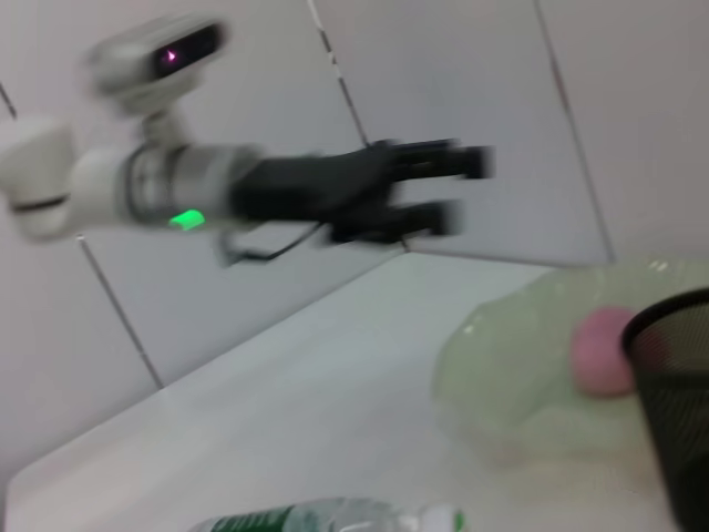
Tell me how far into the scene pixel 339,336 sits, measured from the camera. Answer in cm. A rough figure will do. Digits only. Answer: 79
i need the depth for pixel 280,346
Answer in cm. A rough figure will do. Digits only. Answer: 84
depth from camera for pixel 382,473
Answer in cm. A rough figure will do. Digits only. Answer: 50
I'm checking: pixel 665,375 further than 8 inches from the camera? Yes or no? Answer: yes
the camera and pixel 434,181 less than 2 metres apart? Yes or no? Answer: yes
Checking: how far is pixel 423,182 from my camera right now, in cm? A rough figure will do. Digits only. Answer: 88
